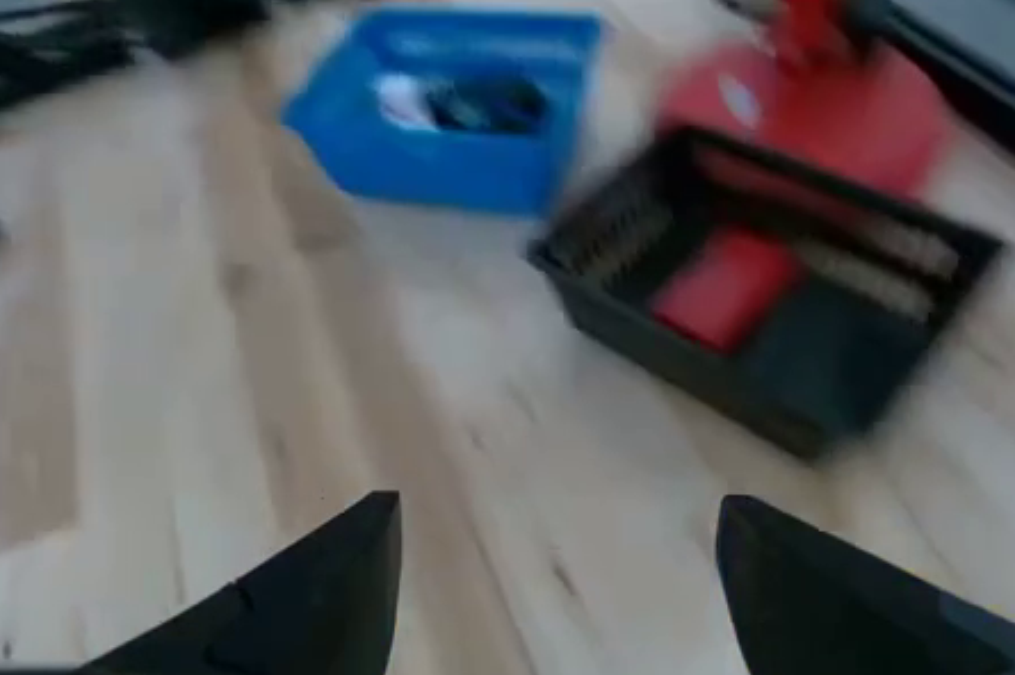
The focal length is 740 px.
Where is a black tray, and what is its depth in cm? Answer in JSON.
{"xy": [639, 215], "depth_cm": 35.4}
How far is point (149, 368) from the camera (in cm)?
38.6
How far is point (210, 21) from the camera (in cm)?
57.1
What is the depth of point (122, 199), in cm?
47.6
